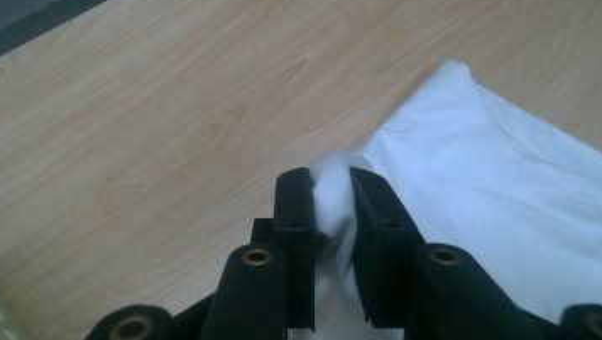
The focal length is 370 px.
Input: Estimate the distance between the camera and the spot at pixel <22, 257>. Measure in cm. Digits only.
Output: 22.6
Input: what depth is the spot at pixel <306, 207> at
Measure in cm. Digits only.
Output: 9.0
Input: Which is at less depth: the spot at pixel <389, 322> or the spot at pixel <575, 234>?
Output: spot at pixel <389, 322>
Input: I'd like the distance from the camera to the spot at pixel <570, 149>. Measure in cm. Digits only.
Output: 28.7
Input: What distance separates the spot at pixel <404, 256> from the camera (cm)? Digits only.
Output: 7.9
